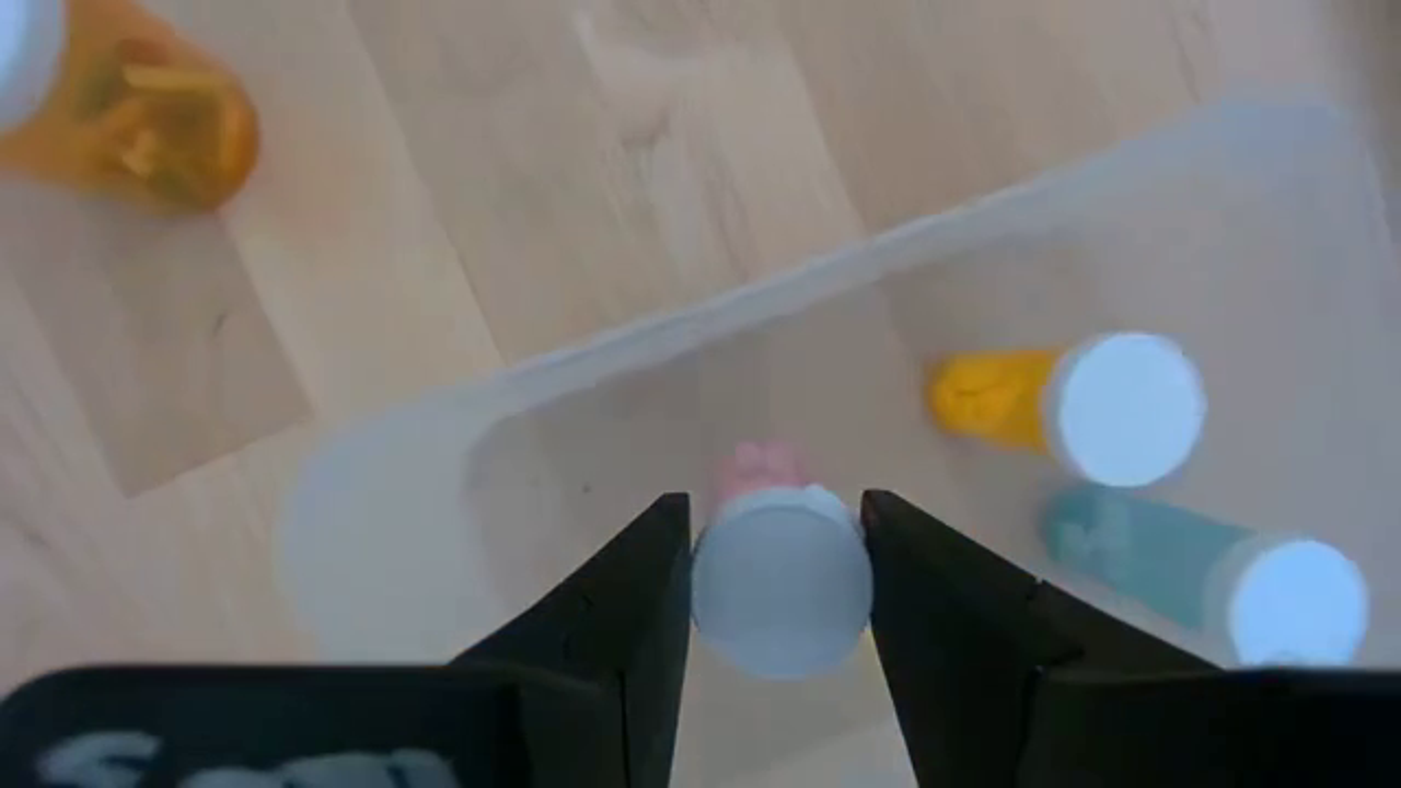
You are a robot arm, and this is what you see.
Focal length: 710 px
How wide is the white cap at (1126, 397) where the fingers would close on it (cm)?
2.7
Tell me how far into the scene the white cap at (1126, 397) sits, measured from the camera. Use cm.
11.8
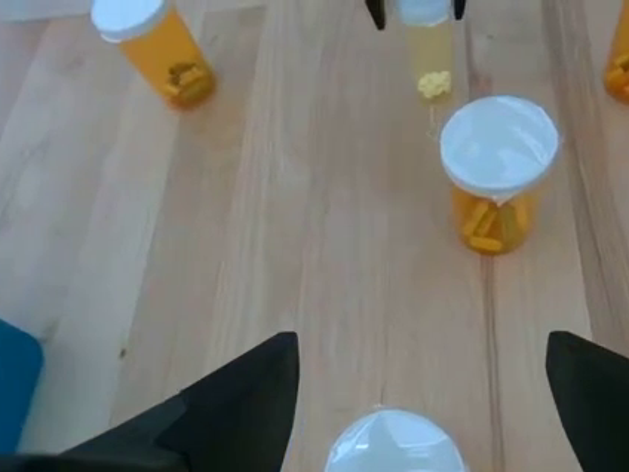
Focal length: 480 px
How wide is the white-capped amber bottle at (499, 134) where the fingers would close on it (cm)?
3.8
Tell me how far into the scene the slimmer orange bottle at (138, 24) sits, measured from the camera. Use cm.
25.5
